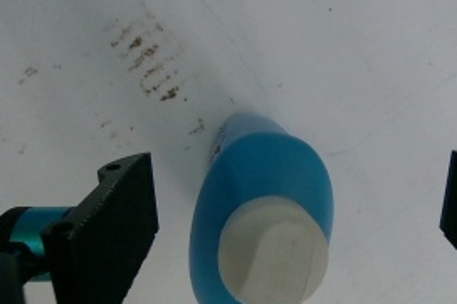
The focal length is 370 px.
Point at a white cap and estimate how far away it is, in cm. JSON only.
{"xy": [271, 257], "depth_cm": 10.4}
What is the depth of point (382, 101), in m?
0.30
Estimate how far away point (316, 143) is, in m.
0.30
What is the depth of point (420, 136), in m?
0.31
